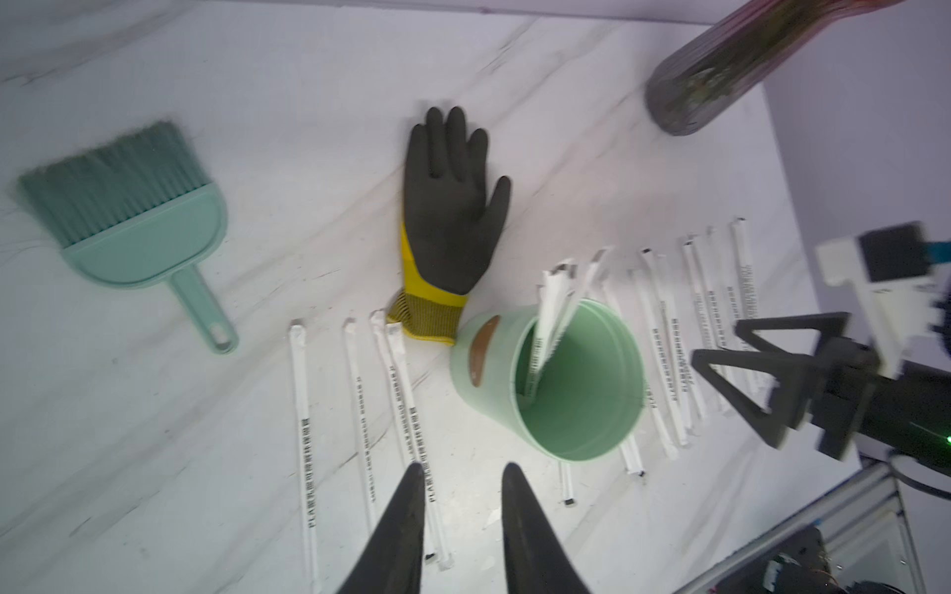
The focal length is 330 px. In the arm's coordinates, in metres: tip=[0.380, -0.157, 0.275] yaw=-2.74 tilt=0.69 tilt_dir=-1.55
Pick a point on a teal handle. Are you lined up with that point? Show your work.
Teal handle: pixel (189, 287)
Going straight down, the gripper lands at: (394, 389)
Error right in the image ≈ -0.178 m
Error up in the image ≈ 0.088 m
Image right, in the arm's axes = (cos(yaw), sin(yaw)) = (cos(-2.74), sin(-2.74)) = (-0.920, -0.391)
Image up, in the arm's axes = (-sin(yaw), cos(yaw)) = (0.391, -0.920)
Move = error right * image right + error up * image up = -0.178 * (-0.920, -0.391) + 0.088 * (0.391, -0.920) = (0.198, -0.011) m
Target = tip + move = (0.380, -0.157) + (0.198, -0.011) = (0.578, -0.168) m
Length of the move = sqrt(0.198^2 + (-0.011)^2) = 0.198 m
Lined up (within 0.02 m)? 0.198 >= 0.02, so no
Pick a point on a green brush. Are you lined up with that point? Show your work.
Green brush: pixel (127, 203)
Going straight down, the gripper lands at: (394, 389)
Error right in the image ≈ -0.226 m
Error up in the image ≈ 0.153 m
Image right, in the arm's axes = (cos(yaw), sin(yaw)) = (cos(-2.74), sin(-2.74)) = (-0.920, -0.391)
Image up, in the arm's axes = (-sin(yaw), cos(yaw)) = (0.391, -0.920)
Move = error right * image right + error up * image up = -0.226 * (-0.920, -0.391) + 0.153 * (0.391, -0.920) = (0.268, -0.052) m
Target = tip + move = (0.380, -0.157) + (0.268, -0.052) = (0.648, -0.209) m
Length of the move = sqrt(0.268^2 + (-0.052)^2) = 0.273 m
Lined up (within 0.02 m)? 0.273 >= 0.02, so no
